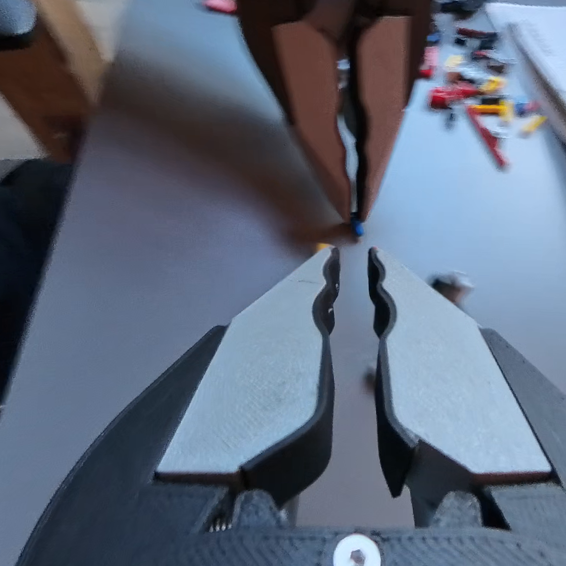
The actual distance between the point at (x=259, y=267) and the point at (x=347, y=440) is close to 10 cm.
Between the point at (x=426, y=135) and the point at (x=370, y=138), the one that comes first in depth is the point at (x=370, y=138).
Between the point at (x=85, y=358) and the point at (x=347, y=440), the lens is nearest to the point at (x=347, y=440).
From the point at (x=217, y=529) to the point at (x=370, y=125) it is 19 cm.
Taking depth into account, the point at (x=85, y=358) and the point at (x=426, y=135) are 24 cm apart.
